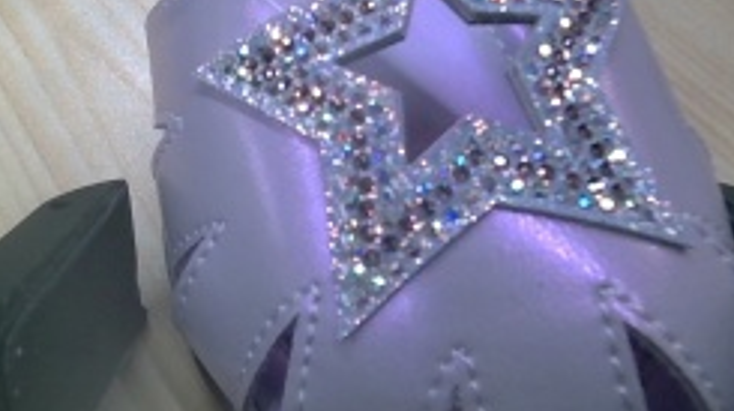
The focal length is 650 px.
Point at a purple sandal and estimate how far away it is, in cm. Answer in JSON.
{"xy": [468, 310], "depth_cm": 5.5}
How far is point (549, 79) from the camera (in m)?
0.062
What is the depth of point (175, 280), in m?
0.066
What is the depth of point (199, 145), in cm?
6.4
